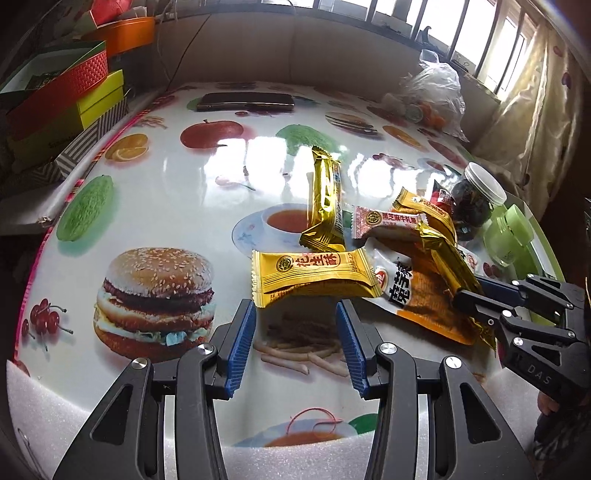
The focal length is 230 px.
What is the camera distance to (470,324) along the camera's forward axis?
0.140 meters

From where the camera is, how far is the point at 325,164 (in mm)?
200

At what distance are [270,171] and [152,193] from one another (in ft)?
0.383

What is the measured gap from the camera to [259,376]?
0.373ft

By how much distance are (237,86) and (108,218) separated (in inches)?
15.77

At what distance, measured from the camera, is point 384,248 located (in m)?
0.172

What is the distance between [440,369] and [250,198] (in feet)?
0.589

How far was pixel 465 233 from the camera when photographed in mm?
217

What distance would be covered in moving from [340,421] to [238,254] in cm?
12.9

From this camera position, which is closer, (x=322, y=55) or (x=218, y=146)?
(x=218, y=146)

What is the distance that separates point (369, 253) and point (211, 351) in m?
0.131

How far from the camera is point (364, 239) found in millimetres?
176

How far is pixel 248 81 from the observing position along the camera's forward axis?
1.392ft

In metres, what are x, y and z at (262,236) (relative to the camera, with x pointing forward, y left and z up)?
(0.169, 0.023, 0.009)

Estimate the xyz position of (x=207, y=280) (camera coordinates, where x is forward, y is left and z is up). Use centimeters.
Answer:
(14.2, 5.7, -2.1)

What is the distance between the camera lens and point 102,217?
0.500 ft

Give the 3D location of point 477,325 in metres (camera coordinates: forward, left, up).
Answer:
(0.134, -0.152, -0.064)

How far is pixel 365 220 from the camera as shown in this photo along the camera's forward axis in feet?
0.586

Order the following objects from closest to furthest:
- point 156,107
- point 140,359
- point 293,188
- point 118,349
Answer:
point 140,359 → point 118,349 → point 293,188 → point 156,107

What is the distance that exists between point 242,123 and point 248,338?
0.922 ft

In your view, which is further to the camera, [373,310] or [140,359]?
[373,310]

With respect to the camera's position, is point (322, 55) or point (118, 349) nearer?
point (118, 349)

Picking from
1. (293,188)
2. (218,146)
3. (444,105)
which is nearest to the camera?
(293,188)
